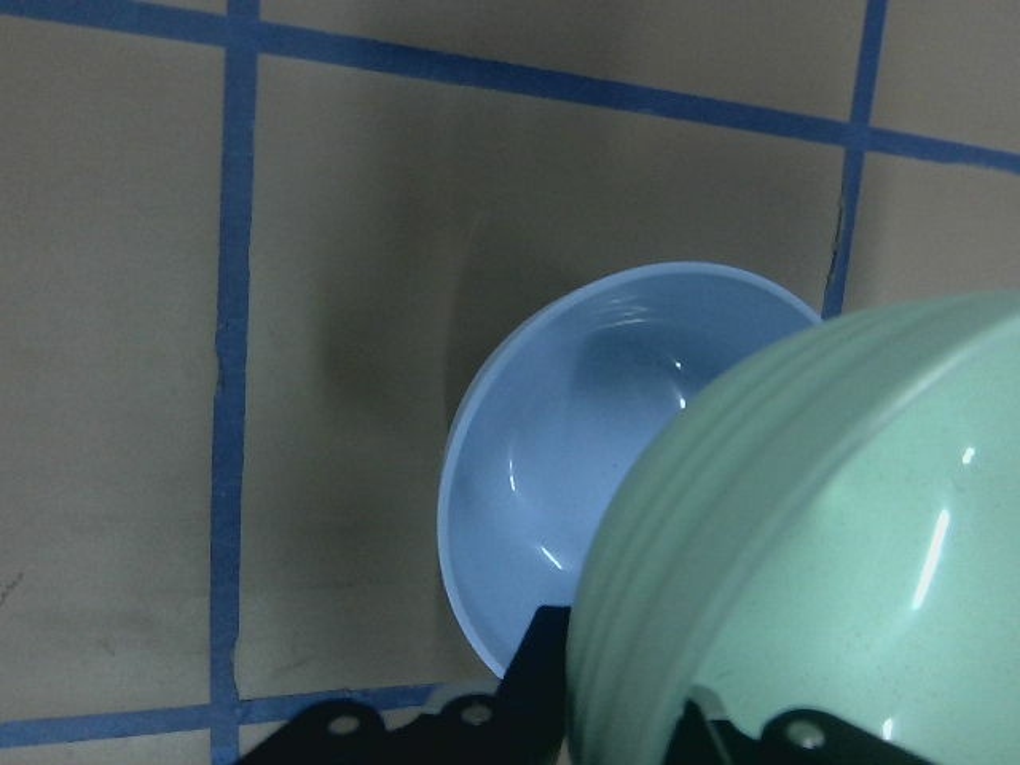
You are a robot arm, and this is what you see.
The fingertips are 5.2 in off the work surface.
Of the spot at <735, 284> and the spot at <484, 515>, the spot at <735, 284> is higher.
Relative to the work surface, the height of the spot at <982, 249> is 0.0 in.
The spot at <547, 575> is 0.8 in above the work surface.
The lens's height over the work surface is 10.6 in.
